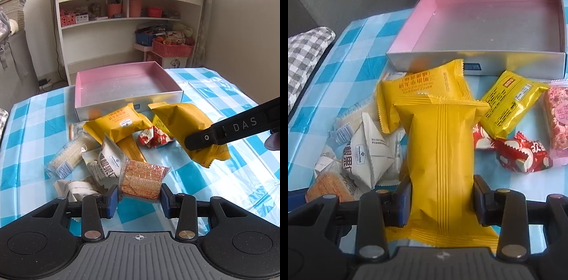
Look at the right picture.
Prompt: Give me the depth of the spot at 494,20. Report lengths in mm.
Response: About 351mm.

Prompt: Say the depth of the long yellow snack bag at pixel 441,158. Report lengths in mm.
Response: About 128mm.

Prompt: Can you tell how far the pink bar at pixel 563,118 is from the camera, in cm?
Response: About 21.0cm.

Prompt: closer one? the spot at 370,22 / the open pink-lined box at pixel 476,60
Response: The open pink-lined box at pixel 476,60.

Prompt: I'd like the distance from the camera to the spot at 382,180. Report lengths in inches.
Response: About 10.8in.

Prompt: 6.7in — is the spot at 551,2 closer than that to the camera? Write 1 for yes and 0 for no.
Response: 0

